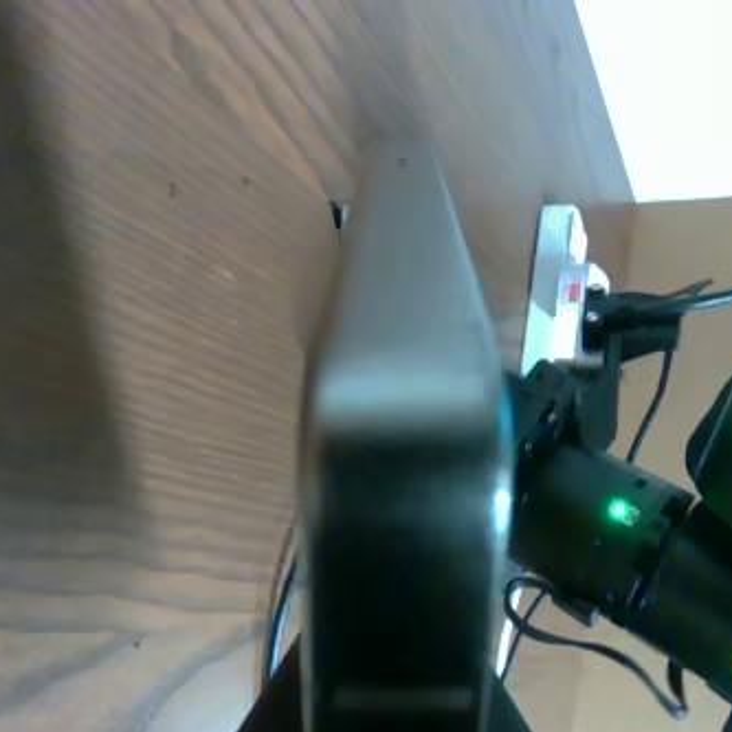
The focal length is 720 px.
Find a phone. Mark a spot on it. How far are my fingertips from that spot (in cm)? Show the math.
Where the fingertips would meet: at (377, 651), depth ~ 9.5 cm
Phone: at (390, 440), depth ~ 5.0 cm
Ahead = object depth - fingertip depth = 5.0 - 9.5 = -4.5 cm
Right of the fingertips ~ 0.1 cm
Down from the fingertips ~ -3.1 cm
Distance = sqrt(ahead**2 + right**2 + down**2) = sqrt((-4.5)**2 + 0.1**2 + (-3.1)**2) = 5.5 cm
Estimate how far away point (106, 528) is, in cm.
21.7
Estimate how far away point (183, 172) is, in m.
0.23
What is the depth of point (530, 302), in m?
0.59
